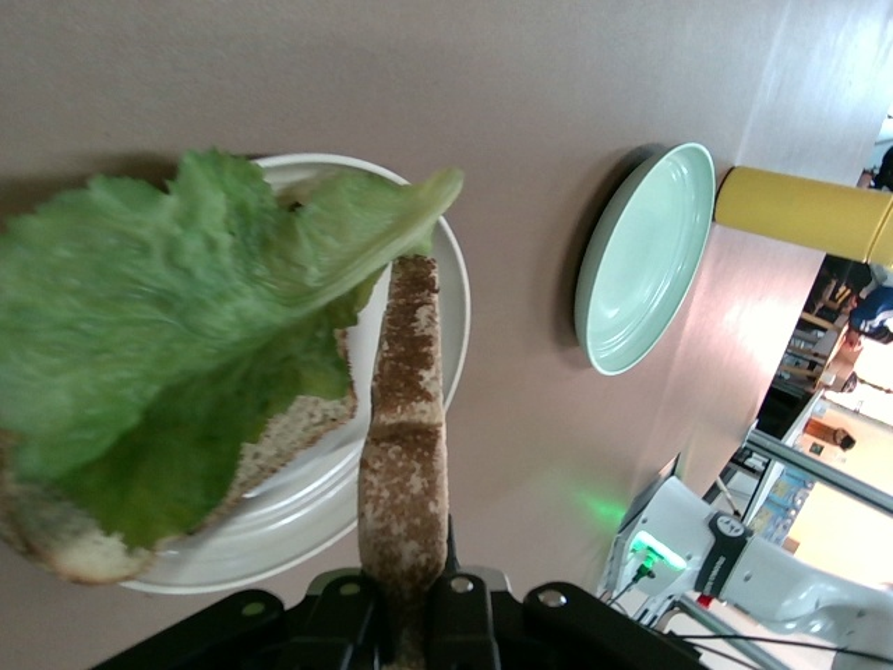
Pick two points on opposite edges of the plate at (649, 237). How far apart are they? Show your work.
True span ≈ 19.1 cm
Opposite edges: (597, 369), (687, 144)
Span in pixels = √((687 - 597)² + (369 - 144)²) = 242 px
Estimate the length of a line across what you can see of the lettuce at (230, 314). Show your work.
True span ≈ 10.7 cm
Opposite edges: (230, 157), (230, 480)
Span in pixels = 480 - 157 = 323 px
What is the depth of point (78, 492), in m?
0.16
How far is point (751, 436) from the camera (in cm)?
142.7
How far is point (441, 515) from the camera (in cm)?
11.5
